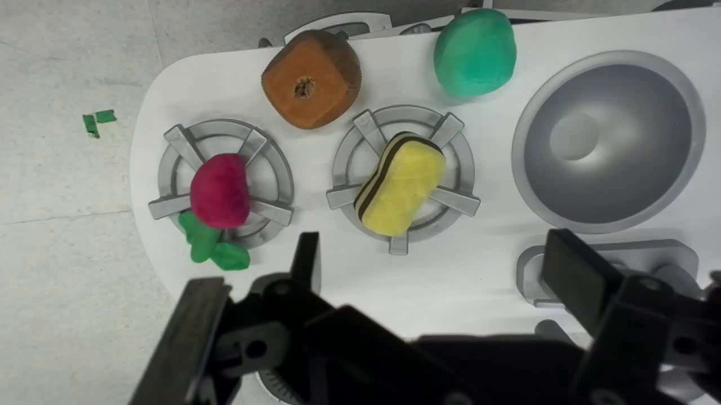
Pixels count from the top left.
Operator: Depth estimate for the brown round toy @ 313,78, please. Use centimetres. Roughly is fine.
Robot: 33 cm
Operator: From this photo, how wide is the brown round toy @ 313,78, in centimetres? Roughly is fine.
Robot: 9 cm
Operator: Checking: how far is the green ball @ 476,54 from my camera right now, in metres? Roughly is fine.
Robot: 0.32 m
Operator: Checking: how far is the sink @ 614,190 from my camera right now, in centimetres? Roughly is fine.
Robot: 39 cm
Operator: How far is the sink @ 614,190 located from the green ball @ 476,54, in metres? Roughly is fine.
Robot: 0.20 m
